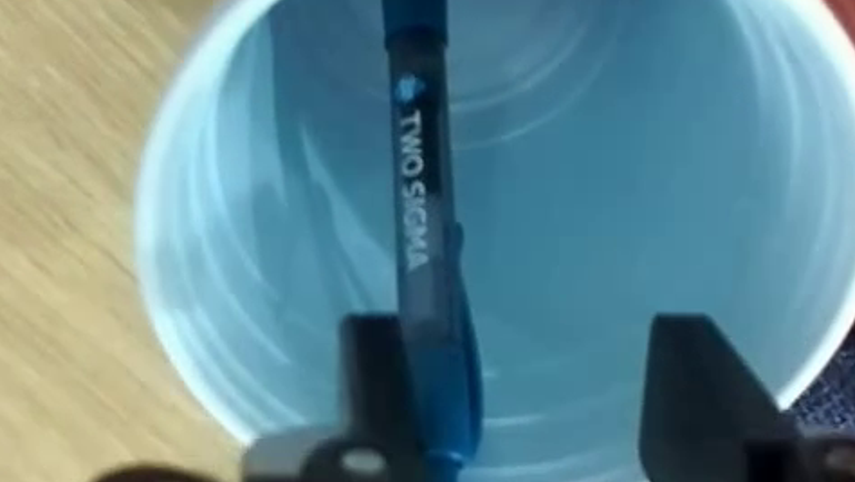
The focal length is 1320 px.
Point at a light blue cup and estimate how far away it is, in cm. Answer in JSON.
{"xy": [668, 112], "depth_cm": 21.4}
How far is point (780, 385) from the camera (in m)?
0.173
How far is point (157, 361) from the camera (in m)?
0.327
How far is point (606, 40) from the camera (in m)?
0.240
